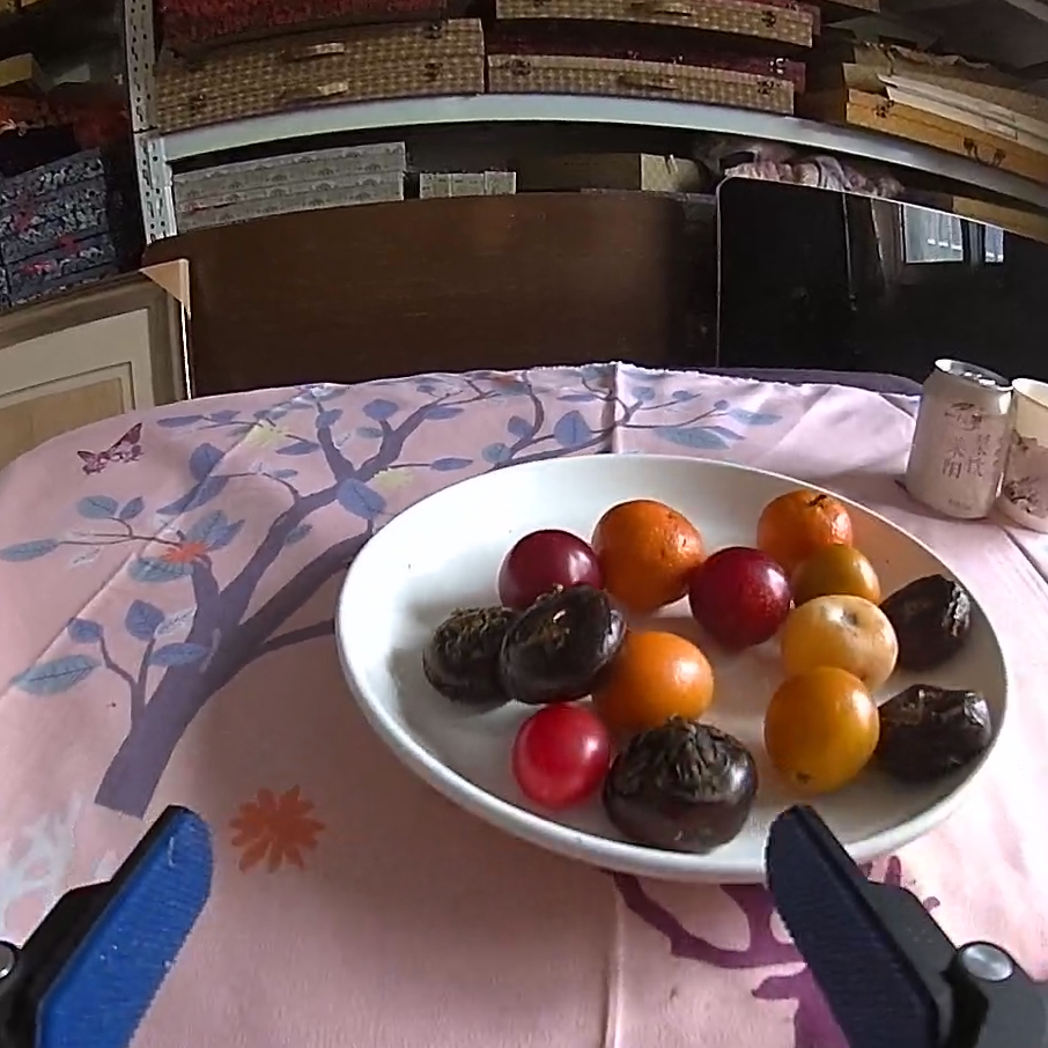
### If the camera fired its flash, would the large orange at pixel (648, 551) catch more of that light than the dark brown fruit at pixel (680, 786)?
no

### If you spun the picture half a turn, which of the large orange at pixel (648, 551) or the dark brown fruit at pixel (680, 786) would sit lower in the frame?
the large orange

